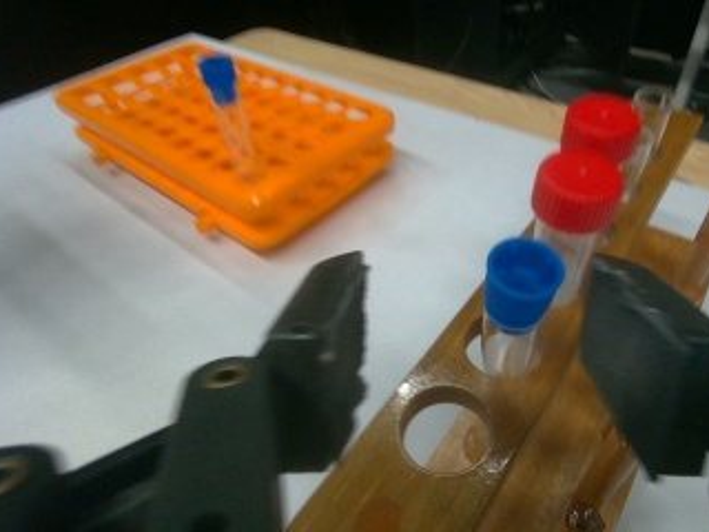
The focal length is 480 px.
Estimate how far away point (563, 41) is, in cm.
199.0
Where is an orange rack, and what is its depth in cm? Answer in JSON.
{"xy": [138, 105], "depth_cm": 33.9}
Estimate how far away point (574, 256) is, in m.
0.13
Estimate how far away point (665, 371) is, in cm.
6.8
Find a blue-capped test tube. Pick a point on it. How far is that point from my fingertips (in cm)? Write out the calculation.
Where the fingertips would meet: pixel (464, 293), depth ≈ 11.2 cm
Blue-capped test tube: pixel (218, 67), depth ≈ 22.1 cm
Forward = object depth − fingertip depth = 22.1 − 11.2 = 10.9 cm
Right of the fingertips ≈ -10.5 cm
Down from the fingertips ≈ -9.8 cm
Total distance = √(forward² + right² + down²) = √(10.9² + (-10.5)² + (-9.8)²) = 18.0 cm
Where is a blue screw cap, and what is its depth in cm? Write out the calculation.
Location: (523, 260)
Opposite edges: (525, 238), (525, 331)
Span in the image = 331 − 238 = 93 px
Actual span ≈ 2.1 cm
Distance from the camera = focal length × actual span / span in the image = 480 × 2.1 / 93 = 10.8 cm
